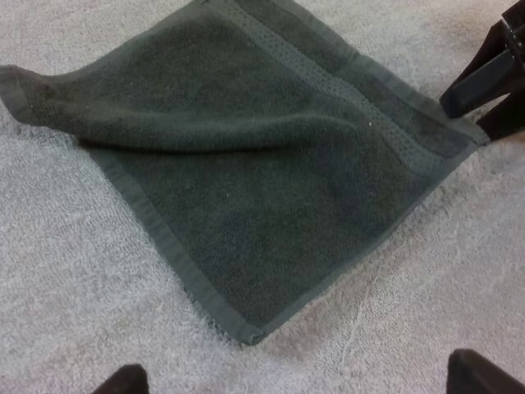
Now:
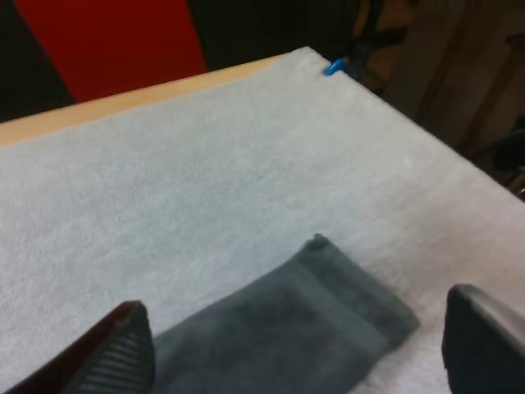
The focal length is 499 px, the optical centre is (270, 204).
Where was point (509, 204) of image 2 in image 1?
out of view
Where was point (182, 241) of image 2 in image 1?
out of view
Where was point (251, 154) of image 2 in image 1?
out of view
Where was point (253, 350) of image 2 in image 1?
[238, 93]
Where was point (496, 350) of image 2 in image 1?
on the gripper
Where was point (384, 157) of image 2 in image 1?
out of view
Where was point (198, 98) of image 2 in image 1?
out of view
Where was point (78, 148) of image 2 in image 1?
out of view
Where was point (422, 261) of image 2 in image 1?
[444, 15]
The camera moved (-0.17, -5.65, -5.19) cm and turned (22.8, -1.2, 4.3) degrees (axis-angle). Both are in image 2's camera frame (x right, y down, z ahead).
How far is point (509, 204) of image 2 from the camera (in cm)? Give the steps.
Match in image 1: out of view, so can't triangulate
Depth by eye ≈ 66.7 cm
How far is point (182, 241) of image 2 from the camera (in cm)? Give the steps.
Match in image 1: out of view, so can't triangulate
Depth by eye ≈ 51.2 cm
